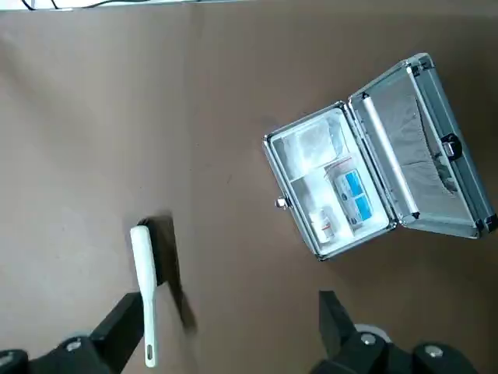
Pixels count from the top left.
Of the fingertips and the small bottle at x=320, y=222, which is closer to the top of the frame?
The small bottle at x=320, y=222.
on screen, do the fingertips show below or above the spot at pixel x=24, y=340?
Above.
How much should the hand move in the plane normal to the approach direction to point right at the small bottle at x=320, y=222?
137 mm right, 54 mm down.
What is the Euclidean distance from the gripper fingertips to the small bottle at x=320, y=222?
421 mm.
